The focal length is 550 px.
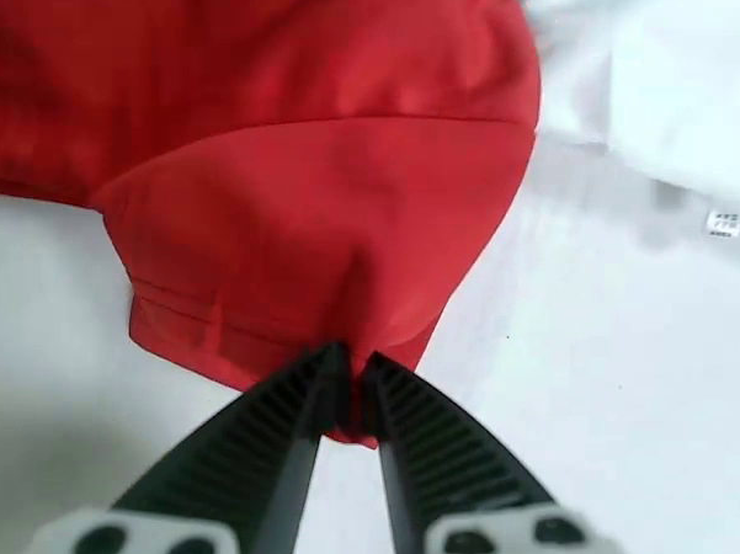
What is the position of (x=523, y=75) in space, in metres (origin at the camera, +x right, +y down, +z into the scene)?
(0.050, -0.065, 0.181)

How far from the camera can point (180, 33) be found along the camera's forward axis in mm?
191

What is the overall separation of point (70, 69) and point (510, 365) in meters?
0.196

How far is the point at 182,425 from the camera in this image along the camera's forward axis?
220 mm

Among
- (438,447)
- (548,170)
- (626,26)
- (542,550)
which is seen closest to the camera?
(542,550)

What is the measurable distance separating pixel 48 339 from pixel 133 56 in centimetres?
10.8

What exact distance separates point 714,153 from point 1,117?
25.0 cm

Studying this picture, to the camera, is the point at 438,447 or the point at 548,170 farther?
the point at 548,170

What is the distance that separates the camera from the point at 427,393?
4.55 inches

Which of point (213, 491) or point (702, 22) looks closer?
point (213, 491)

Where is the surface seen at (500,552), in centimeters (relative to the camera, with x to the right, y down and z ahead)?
(1.7, 3.6, 7.1)

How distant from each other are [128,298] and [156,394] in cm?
3.9

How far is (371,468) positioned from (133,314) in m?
0.112

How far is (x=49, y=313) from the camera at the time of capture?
211 millimetres

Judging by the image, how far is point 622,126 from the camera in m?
0.187

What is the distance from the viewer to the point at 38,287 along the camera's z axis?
0.209 meters

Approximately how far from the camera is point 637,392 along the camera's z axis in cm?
23.7

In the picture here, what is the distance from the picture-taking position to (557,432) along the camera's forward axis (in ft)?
0.774

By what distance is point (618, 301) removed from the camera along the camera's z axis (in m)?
0.232

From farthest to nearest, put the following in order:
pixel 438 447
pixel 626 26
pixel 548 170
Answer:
pixel 548 170
pixel 626 26
pixel 438 447

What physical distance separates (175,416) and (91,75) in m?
0.127

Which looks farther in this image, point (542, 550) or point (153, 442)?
point (153, 442)

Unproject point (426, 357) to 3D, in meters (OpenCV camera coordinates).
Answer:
(0.023, 0.033, 0.227)
